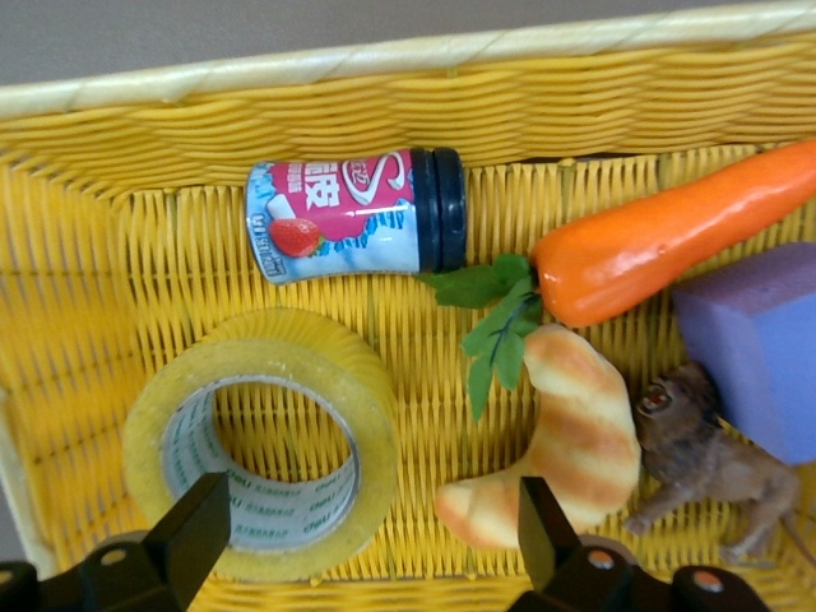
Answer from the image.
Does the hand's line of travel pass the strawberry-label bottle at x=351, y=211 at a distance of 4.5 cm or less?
no

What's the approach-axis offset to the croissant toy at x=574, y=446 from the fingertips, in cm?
Looks like 5 cm.

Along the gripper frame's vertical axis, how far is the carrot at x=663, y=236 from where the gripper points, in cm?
The gripper's vertical error to the carrot at x=663, y=236, expressed in its own frame, is 8 cm up.

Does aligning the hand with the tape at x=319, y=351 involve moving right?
no

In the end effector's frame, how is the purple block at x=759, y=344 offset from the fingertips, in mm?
The gripper should go 135 mm right, 45 mm up and 14 mm forward.

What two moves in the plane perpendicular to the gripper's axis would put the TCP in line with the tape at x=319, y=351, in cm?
The alignment correction needed for the tape at x=319, y=351 in the end effector's frame is 3 cm left and 4 cm up.

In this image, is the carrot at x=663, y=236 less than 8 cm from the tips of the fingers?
no

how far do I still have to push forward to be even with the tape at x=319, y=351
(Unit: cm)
Estimated 4 cm.

